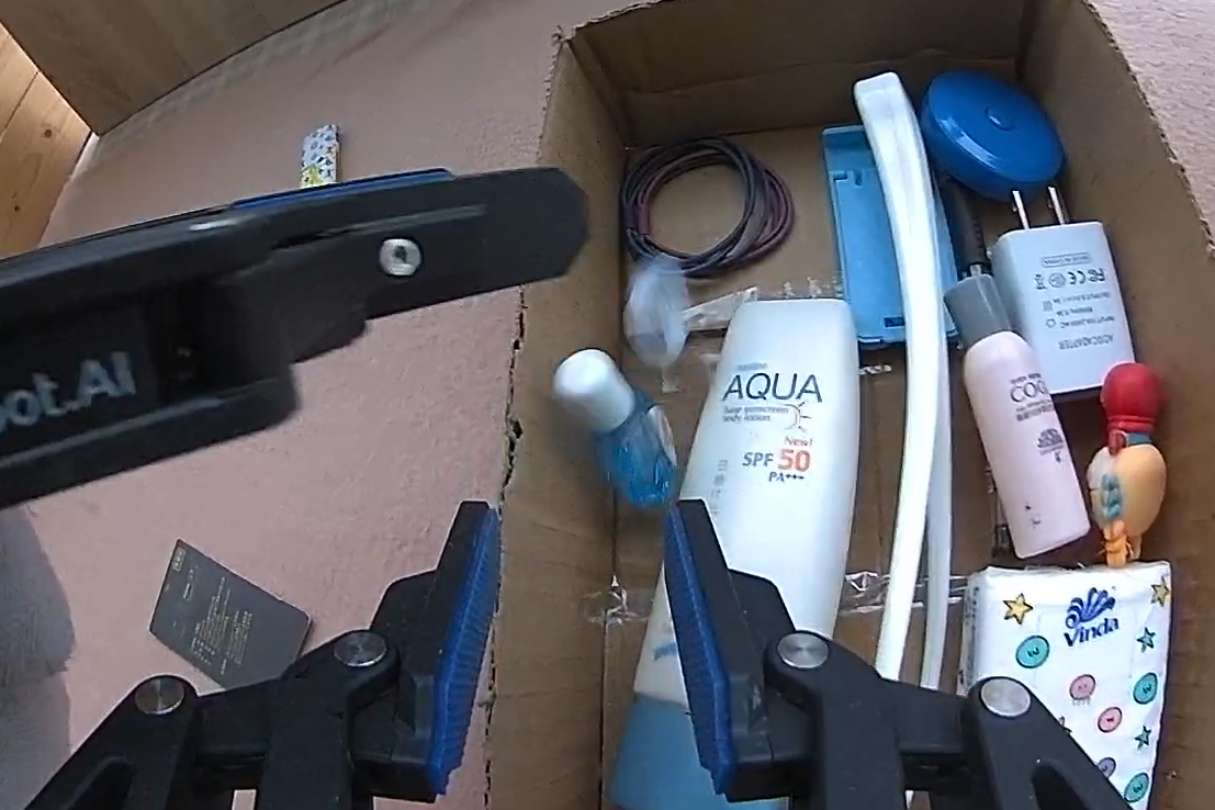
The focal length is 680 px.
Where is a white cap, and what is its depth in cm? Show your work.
Position in the image: (591, 384)
Endpoints: (565, 358), (626, 420)
Apparent span = √((626 − 565)² + (420 − 358)²) = 87 px
True span ≈ 2.0 cm
Distance from the camera = focal length × true span / apparent span = 680 × 2.0 / 87 = 15.6 cm
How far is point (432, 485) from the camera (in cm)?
23.1
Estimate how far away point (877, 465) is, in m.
0.175
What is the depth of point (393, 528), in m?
0.230
